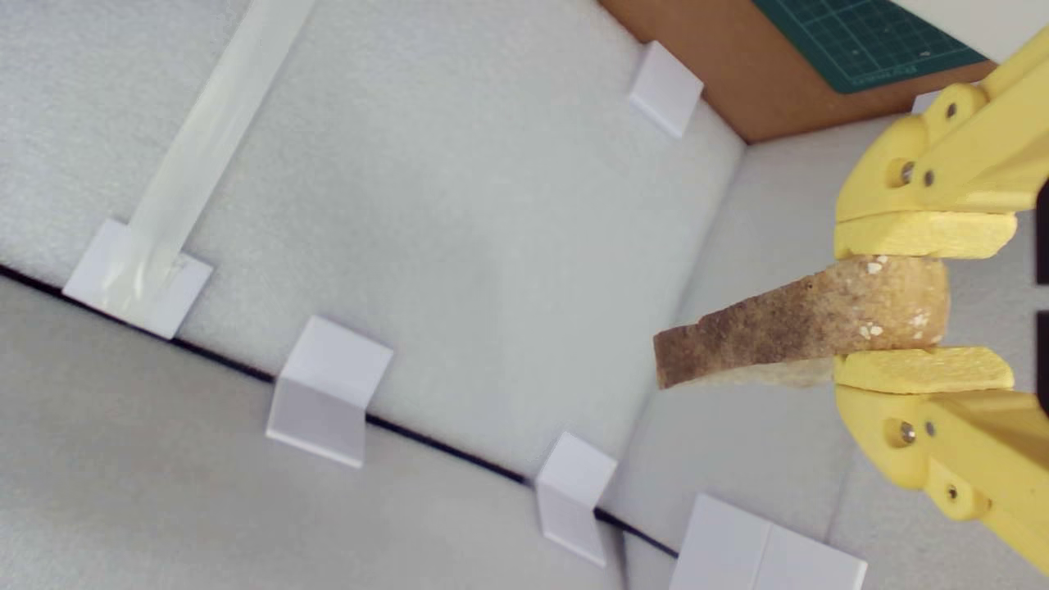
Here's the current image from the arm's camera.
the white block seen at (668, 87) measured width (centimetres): 7.3
